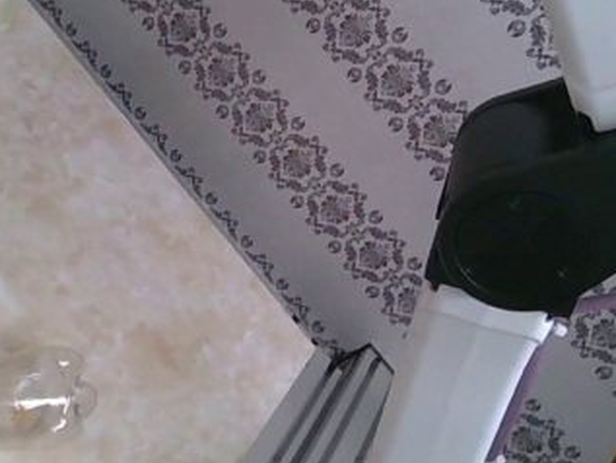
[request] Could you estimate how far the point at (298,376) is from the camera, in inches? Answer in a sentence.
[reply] It's 27.9 in away.
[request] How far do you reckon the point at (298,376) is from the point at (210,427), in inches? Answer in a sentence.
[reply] They're about 5.2 in apart.
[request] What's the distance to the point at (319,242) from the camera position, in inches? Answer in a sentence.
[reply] Its depth is about 31.3 in.
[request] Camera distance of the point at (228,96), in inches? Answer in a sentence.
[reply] It's roughly 30.2 in from the lens.
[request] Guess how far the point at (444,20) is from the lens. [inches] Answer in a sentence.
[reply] I'd estimate 26.4 in.
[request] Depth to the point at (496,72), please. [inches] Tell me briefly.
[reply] Maybe 26.5 in.
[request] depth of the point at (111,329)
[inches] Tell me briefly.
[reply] About 22.6 in from the camera.
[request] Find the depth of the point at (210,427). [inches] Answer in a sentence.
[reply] I'd estimate 23.5 in.
